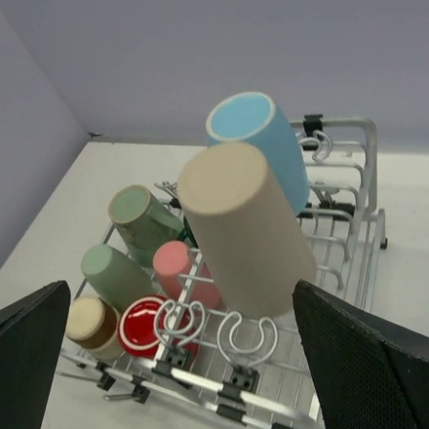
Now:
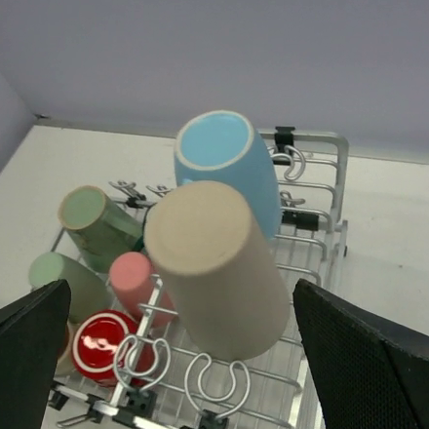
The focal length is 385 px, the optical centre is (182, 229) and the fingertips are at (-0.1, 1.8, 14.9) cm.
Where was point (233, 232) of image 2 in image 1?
[249, 177]
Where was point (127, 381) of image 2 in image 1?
[167, 342]
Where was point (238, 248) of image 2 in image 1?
[255, 189]
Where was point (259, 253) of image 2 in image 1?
[278, 203]
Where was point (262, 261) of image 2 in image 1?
[283, 213]
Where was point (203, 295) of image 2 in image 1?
[225, 236]
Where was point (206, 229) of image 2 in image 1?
[226, 176]
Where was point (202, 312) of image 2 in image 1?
[228, 257]
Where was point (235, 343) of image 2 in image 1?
[263, 297]
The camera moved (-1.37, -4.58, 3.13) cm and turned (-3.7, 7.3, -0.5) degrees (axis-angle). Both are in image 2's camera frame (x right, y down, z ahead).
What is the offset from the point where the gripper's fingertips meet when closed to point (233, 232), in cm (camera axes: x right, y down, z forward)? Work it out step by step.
Same point in image 1: (249, 177)
Lens distortion: small
Corrected for the turn = (249, 177) rotated by (3.7, -7.3, 0.5) degrees = (200, 153)
Parallax in y = 153 - 232 = -79 px
Pixels from centre = 153 - 229 = -76 px
Depth = (focal length * move down - pixels from centre * move ahead) / parallax = (385 * (-4.58) - (-76) * 3.13) / (-79) = (-1763.3 - (-237.88)) / (-79) = -1525.42 / (-79) = 19.3 cm
Right of the camera = (x - centre x) * depth / focal length = (233 - 182) * 19.3 / 385 = 2.6 cm
Down from the camera = (y - centre y) * depth / focal length = (232 - 229) * 19.3 / 385 = 0.2 cm
Offset = (right, down, depth) - fingertips = (2.6, 0.2, 19.3) - (-0.1, 1.8, 14.9) = (2.7, -1.6, 4.4) cm
Would closing now pinch that exact spot? no
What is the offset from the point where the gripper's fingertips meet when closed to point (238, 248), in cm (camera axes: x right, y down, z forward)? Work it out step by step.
Same point in image 1: (255, 189)
Lens distortion: small
Corrected for the turn = (255, 189) rotated by (3.7, -7.3, 0.5) degrees = (206, 165)
Parallax in y = 165 - 248 = -83 px
Pixels from centre = 165 - 229 = -64 px
Depth = (focal length * move down - pixels from centre * move ahead) / parallax = (385 * (-4.58) - (-64) * 3.13) / (-83) = (-1763.3 - (-200.32)) / (-83) = -1562.98 / (-83) = 18.8 cm
Right of the camera = (x - centre x) * depth / focal length = (238 - 182) * 18.8 / 385 = 2.7 cm
Down from the camera = (y - centre y) * depth / focal length = (248 - 229) * 18.8 / 385 = 0.9 cm
Offset = (right, down, depth) - fingertips = (2.7, 0.9, 18.8) - (-0.1, 1.8, 14.9) = (2.8, -0.9, 3.9) cm
Would closing now pinch that exact spot? no
